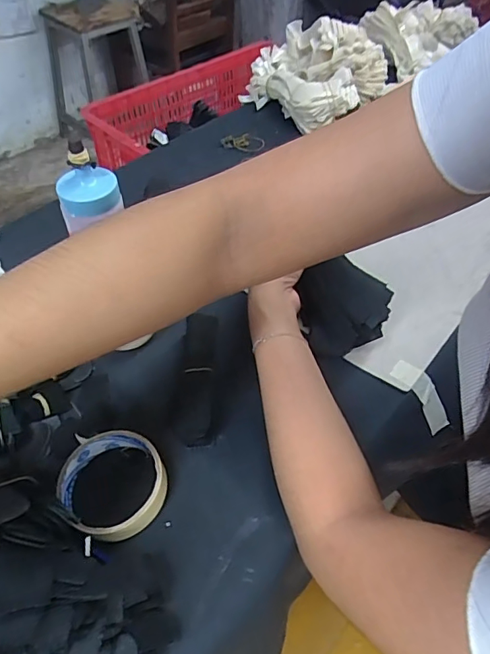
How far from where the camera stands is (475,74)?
0.752ft

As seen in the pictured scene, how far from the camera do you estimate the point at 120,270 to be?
9.89 inches

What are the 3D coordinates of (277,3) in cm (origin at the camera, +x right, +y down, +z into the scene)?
(13.1, -130.1, 191.3)

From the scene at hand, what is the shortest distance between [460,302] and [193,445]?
0.324 m

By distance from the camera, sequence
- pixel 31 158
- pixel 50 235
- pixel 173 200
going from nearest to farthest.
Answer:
pixel 173 200
pixel 50 235
pixel 31 158

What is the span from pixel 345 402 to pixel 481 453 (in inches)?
6.58

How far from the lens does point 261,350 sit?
410 mm

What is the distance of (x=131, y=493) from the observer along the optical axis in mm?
408

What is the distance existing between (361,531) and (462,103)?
0.241 m

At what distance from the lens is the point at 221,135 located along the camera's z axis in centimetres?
73.1

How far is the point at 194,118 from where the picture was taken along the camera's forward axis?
115.2cm

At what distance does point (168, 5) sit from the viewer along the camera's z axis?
1.728 m

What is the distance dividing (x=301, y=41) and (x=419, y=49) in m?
0.222

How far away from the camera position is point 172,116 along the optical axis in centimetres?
120.5

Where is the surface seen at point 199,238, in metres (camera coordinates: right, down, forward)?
(-0.026, -0.051, 0.274)

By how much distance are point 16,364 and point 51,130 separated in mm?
2156

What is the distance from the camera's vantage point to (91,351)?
258mm

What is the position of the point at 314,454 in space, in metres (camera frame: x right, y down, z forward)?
(0.051, 0.093, 0.351)

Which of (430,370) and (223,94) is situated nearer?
(430,370)

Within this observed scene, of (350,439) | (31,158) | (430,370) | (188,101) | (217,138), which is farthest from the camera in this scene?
(31,158)

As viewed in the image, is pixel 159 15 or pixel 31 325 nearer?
pixel 31 325

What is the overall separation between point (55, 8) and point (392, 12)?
1.368m
